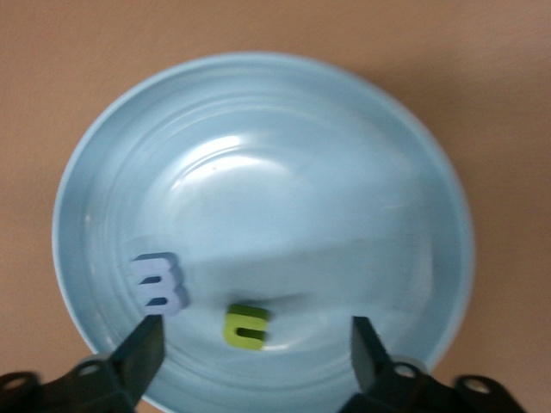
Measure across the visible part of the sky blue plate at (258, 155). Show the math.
Physical size ≈ 19.3 cm
Edges: (52, 233), (471, 233)
Size in the image = 471 - 52 = 419 px
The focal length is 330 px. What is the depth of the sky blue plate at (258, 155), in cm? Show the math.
Depth = focal length × physical size / size in the image = 330 × 19.3 / 419 = 15.2 cm
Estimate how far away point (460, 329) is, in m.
0.188
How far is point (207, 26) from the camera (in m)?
0.154
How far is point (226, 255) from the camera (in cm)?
18.1
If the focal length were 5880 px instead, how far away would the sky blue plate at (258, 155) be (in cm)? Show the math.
Depth = focal length × physical size / size in the image = 5880 × 19.3 / 419 = 270.8 cm
